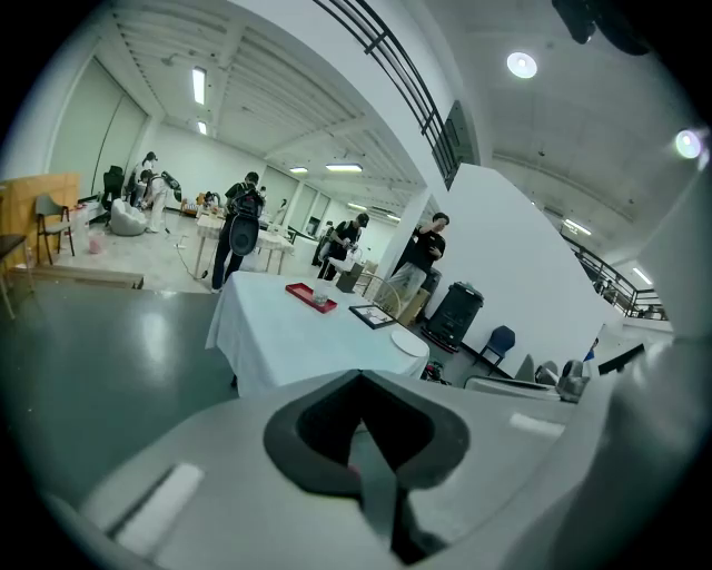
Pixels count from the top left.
Let me know the depth of the cup @ (322, 294). A rough figure will do.

0.6 metres.

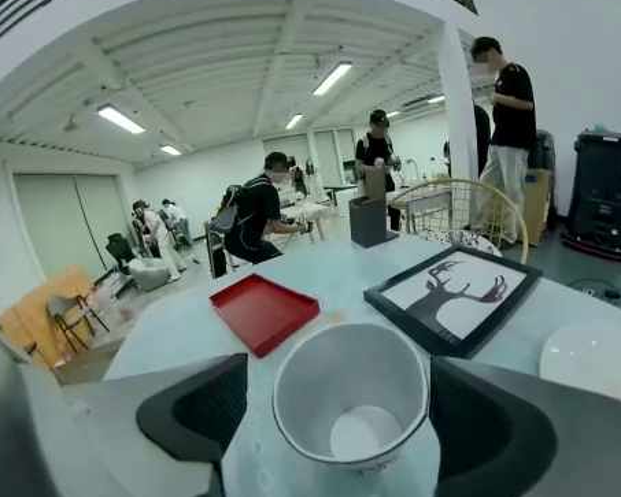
Let me know the depth of the spot at (451, 200). A rough figure will do.

1.8 metres.

